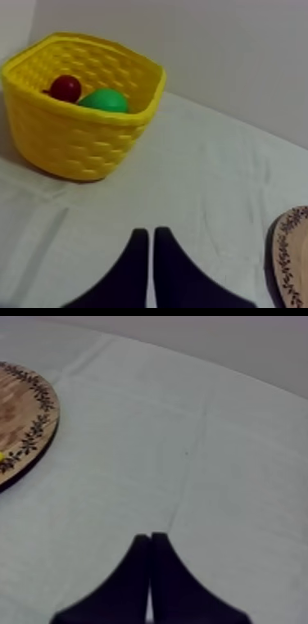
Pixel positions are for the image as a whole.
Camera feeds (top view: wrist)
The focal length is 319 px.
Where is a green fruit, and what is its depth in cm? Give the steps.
Pixel: (105, 101)
Edge pixels: (83, 97), (127, 102)
Size in pixels = √((127 − 83)² + (102 − 97)²) = 44 px
True size ≈ 6.2 cm
Depth = focal length × true size / size in pixels = 319 × 6.2 / 44 = 44.9 cm
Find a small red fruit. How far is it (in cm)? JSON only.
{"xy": [66, 88], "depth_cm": 42.6}
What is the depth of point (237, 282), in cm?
31.9
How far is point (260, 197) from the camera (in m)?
0.45
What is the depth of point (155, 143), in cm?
49.2
